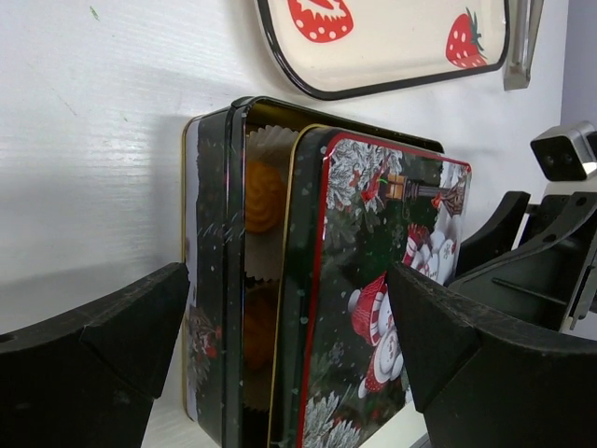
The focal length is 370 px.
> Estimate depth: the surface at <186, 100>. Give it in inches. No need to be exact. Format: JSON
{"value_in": 7}
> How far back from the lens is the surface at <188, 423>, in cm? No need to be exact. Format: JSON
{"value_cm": 20}
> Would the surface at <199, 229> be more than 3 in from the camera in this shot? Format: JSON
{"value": true}
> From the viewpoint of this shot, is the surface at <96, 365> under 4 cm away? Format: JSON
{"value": false}
